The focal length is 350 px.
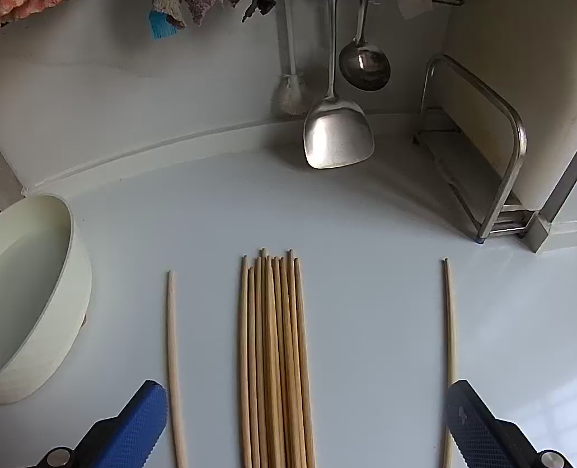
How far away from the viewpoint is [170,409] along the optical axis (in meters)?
0.270

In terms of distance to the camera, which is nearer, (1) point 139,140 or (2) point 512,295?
(2) point 512,295

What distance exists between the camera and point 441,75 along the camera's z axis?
0.424 m

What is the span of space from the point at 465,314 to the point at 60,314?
41.1 cm

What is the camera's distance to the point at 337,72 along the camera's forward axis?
0.445 meters

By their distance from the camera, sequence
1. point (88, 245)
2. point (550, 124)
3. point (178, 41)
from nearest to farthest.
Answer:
point (550, 124), point (178, 41), point (88, 245)

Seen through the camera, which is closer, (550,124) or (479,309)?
(550,124)

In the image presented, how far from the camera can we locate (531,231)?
36.0cm

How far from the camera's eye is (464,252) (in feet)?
1.194

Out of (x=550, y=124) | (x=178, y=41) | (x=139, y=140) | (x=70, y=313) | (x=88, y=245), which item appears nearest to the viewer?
(x=550, y=124)

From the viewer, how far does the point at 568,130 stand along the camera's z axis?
9.30 inches

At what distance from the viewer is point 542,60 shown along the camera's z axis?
241 millimetres

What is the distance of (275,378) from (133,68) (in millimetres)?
422

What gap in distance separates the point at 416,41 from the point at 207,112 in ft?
1.029

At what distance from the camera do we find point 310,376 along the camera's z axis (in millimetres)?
285

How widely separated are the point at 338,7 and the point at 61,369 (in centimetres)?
54.4

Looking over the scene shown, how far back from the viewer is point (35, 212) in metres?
0.398

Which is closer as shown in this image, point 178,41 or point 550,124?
point 550,124

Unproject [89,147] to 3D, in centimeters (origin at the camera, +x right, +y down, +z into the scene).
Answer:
(-30.8, -14.7, 46.3)

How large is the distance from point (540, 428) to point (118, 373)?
42.5 cm

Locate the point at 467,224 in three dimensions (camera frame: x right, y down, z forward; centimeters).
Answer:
(22.3, -1.9, 39.2)

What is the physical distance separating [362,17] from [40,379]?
0.536 metres

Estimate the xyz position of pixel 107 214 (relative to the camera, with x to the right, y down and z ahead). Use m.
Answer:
(-0.264, -0.038, 0.454)
